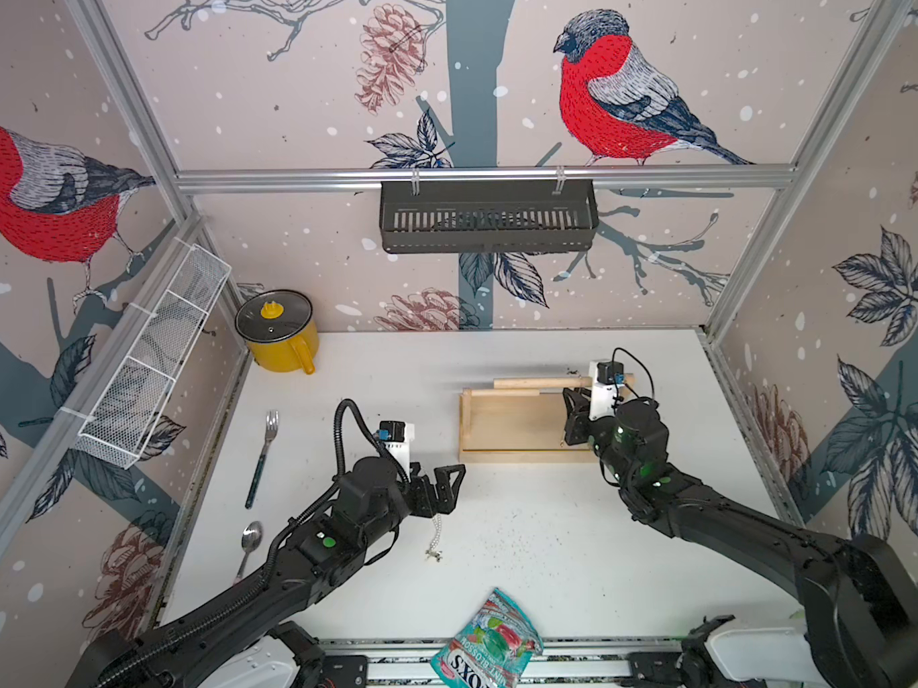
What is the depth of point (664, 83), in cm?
84.6
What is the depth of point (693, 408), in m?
1.09
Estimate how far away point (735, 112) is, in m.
0.88
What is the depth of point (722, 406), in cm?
109.3
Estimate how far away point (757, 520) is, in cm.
53.6
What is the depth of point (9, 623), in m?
0.61
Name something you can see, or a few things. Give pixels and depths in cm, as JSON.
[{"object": "white wire mesh shelf", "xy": [121, 422], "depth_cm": 80.1}, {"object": "yellow pot with lid", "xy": [280, 329], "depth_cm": 108.1}, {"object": "teal handled fork", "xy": [272, 420], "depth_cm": 105.5}, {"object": "aluminium base rail", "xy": [401, 676], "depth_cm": 76.6}, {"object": "green Foxs candy bag", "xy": [484, 664], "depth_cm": 72.7}, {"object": "black hanging metal basket", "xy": [445, 216], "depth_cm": 107.7}]
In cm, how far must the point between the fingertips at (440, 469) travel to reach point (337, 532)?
22.3
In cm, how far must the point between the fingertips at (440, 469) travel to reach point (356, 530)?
22.6
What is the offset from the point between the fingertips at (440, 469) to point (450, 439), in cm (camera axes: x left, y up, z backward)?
-1.5, 2.0, -22.6
